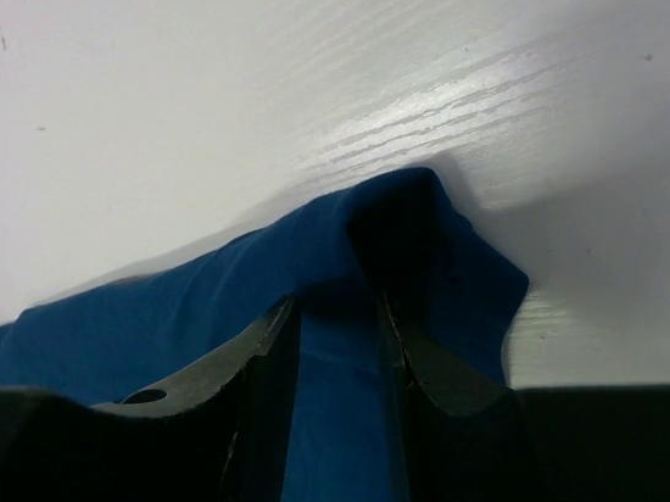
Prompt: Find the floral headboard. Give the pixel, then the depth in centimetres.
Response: Not in view

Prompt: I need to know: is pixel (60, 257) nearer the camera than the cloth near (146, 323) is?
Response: No

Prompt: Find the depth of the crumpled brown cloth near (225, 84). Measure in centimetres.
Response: Can't see any crumpled brown cloth

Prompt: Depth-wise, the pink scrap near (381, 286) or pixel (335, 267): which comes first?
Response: Can't see any pink scrap

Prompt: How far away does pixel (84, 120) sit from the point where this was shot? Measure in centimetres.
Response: 26.1 cm

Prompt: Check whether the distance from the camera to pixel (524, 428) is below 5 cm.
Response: Yes

